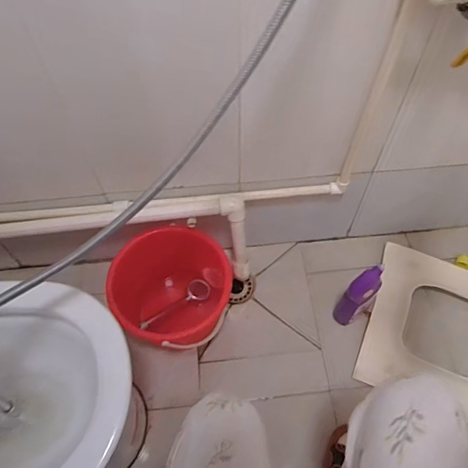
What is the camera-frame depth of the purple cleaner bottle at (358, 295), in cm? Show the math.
Opposite edges: (381, 265), (339, 324)
Real size parallel to the image plane ≈ 16.6 cm
Size in pixels = √((381 - 339)² + (324 - 265)²) = 72 px
Focal length ≈ 410 px
Distance from the camera = focal length × real size / size in pixels = 410 × 16.6 / 72 = 94.5 cm
